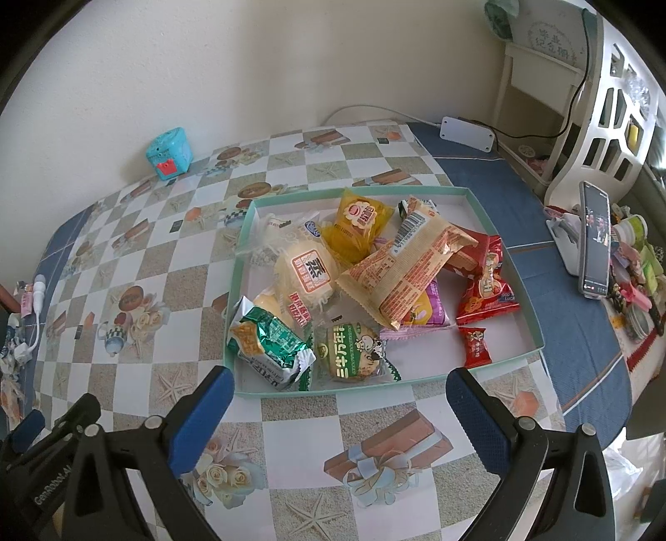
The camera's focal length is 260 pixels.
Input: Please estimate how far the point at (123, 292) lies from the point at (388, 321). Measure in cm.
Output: 35.7 cm
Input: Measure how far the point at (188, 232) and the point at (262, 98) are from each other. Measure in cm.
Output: 31.6 cm
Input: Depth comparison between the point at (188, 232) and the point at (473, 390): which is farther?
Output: the point at (188, 232)
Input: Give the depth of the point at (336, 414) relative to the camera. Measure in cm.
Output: 19.8 cm
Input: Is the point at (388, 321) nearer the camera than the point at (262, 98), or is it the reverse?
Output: the point at (388, 321)
